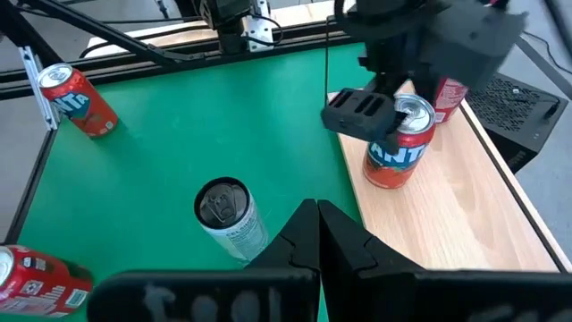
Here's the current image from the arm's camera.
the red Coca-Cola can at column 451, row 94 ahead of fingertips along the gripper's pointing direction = 11.6 in.
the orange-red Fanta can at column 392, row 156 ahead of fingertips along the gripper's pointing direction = 8.0 in.
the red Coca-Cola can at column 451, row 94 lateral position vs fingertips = 8.1 in right.
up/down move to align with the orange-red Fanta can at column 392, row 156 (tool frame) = 2.0 in down.
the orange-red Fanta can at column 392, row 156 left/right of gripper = Right.
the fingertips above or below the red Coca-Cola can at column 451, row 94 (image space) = Below.
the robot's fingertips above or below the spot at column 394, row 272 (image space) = Above.
